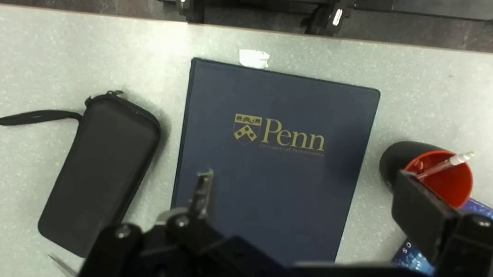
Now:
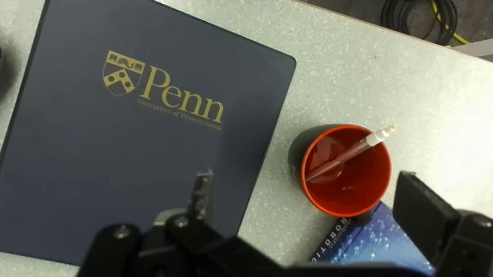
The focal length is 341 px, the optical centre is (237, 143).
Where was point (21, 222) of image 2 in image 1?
hidden
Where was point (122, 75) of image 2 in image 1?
[246, 129]
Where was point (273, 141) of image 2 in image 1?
[365, 156]
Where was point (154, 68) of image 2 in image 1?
[269, 120]
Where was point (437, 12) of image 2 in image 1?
out of view
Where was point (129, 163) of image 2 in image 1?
[258, 190]
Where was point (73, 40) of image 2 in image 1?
[209, 111]
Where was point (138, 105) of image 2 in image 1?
[260, 148]
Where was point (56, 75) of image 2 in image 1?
[201, 137]
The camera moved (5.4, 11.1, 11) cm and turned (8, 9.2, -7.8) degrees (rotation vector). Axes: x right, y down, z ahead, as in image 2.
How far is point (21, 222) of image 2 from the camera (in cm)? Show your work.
In image 1: hidden, so can't triangulate
Depth by eye: about 35.7 cm
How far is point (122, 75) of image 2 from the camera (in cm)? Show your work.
In image 1: (246, 129)
Lens distortion: small
With the camera's turn undone = (246, 129) rotated by (-8, -9.2, 7.8) degrees = (190, 174)
Shift in y = 174 - 75 = 99 px
Pixels from centre = 174 - 143 = 31 px
Depth = (focal length * move down - pixels from centre * move ahead) / shift = (341 * 11.1 - 31 * 11) / 99 = (3785.1 - 341) / 99 = 3444.1 / 99 = 34.8 cm
